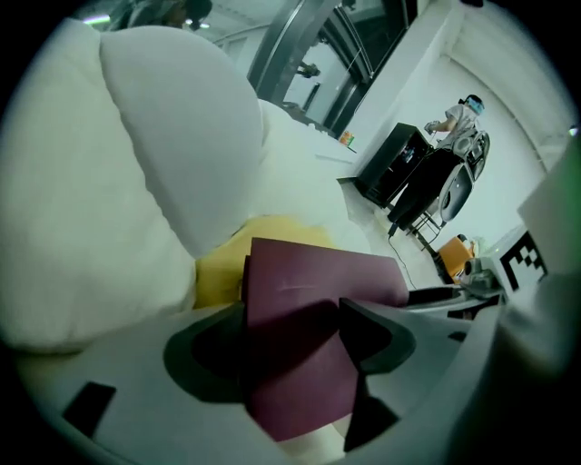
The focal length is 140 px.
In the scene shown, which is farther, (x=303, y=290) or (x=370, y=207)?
(x=370, y=207)

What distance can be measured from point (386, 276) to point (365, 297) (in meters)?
0.049

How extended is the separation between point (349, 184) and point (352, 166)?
0.313 metres

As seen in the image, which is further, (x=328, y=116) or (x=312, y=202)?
(x=328, y=116)

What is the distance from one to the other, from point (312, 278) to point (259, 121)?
0.259 m

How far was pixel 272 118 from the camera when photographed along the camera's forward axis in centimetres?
21.8

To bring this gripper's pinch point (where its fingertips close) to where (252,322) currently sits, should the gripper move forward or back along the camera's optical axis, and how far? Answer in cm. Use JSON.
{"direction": "back", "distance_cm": 2.7}

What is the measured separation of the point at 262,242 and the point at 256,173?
6.66 inches

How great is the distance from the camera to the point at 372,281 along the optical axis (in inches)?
5.07

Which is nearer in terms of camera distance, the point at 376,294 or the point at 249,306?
the point at 249,306

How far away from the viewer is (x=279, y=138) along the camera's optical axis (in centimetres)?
23.5

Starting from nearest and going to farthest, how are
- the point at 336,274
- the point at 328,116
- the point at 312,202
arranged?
the point at 336,274 < the point at 312,202 < the point at 328,116

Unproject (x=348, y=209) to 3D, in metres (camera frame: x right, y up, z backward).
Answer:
(0.467, 0.209, -1.055)

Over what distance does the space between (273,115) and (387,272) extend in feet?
1.078

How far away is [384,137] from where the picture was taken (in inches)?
45.80

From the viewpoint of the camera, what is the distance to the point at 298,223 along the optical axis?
0.317 metres

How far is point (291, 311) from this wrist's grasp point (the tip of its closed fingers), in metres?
0.017

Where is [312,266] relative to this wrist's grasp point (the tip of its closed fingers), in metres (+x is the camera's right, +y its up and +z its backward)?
(0.011, 0.027, -0.002)

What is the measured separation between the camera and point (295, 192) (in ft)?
0.965

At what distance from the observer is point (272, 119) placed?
218mm

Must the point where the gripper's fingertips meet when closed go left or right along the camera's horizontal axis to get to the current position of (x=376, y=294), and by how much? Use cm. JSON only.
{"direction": "right", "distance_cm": 8.2}

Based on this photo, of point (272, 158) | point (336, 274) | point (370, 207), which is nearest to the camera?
point (336, 274)

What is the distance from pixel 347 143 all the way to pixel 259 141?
100.3cm

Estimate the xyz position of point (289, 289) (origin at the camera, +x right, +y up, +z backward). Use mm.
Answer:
(-1, -41, -100)

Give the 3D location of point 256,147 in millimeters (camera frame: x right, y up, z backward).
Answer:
(-58, 148, -205)

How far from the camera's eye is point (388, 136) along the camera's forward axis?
122.4 cm

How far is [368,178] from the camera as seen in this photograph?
1581 mm
